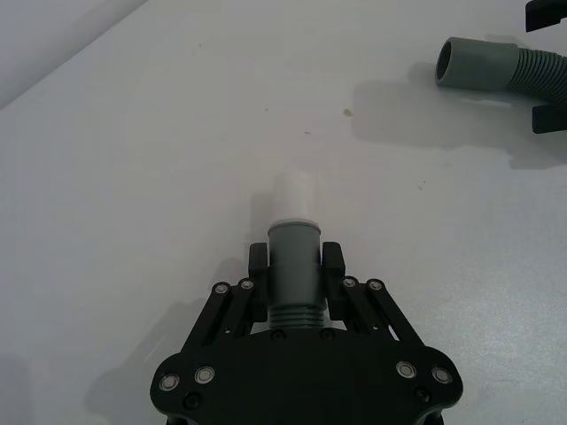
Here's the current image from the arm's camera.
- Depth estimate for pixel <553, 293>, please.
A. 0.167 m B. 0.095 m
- A.
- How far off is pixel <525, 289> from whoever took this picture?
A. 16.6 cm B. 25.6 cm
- A.
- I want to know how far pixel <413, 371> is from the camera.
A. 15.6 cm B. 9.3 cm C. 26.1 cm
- B.
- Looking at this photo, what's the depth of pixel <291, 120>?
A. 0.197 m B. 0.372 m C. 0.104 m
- A.
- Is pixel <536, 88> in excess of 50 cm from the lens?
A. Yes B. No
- B.
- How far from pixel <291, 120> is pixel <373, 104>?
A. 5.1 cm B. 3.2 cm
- A.
